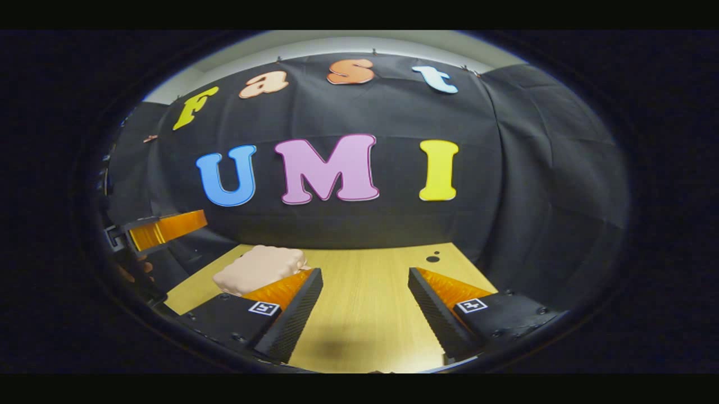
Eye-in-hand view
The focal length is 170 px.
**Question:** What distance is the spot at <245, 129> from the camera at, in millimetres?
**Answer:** 464 mm

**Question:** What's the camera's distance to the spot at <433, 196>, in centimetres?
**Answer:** 60.4 cm

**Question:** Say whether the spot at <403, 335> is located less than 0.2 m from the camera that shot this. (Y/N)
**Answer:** N

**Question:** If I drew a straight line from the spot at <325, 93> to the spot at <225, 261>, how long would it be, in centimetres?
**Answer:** 89.7 cm

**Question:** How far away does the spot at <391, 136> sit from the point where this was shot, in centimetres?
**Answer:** 50.4 cm

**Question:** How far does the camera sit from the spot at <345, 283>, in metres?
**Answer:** 0.521 m

